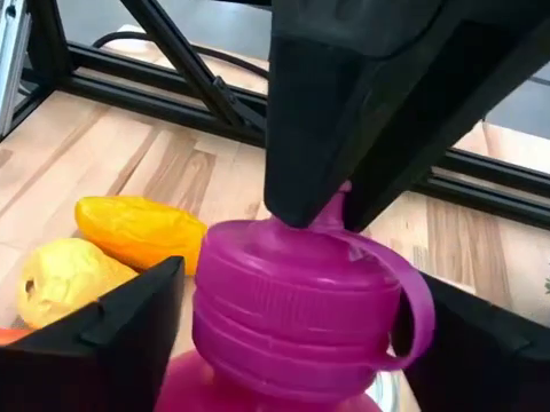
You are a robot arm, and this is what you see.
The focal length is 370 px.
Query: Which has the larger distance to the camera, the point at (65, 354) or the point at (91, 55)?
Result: the point at (91, 55)
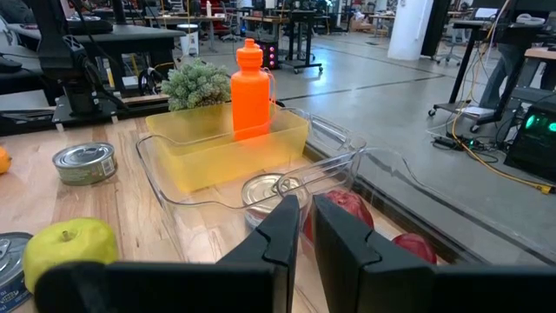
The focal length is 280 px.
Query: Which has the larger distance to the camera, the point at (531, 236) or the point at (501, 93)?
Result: the point at (501, 93)
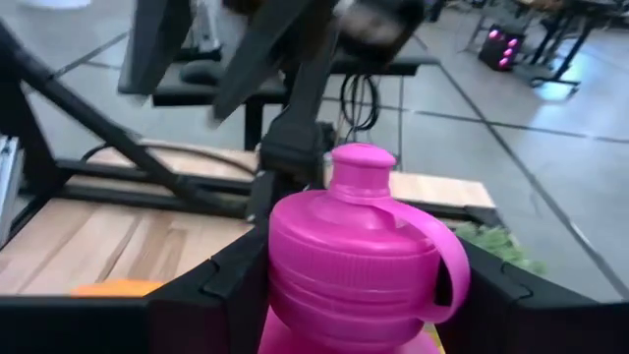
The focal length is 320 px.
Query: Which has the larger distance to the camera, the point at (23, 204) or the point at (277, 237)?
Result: the point at (23, 204)
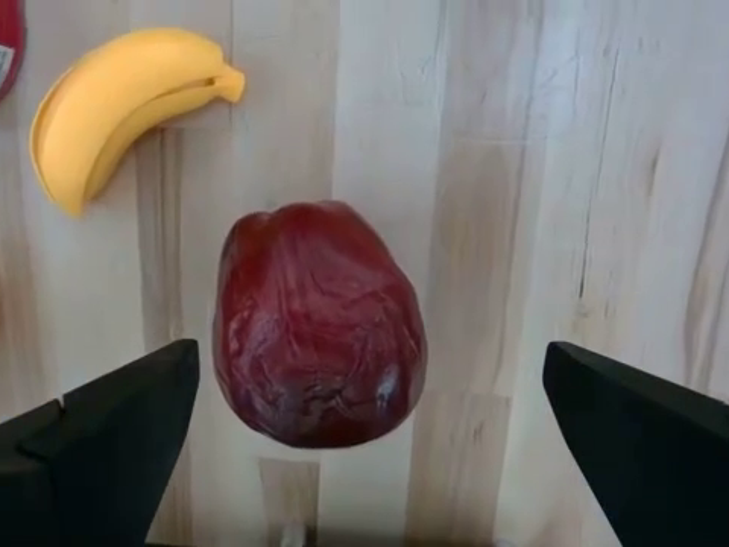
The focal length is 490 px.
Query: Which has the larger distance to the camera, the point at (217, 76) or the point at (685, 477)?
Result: the point at (217, 76)
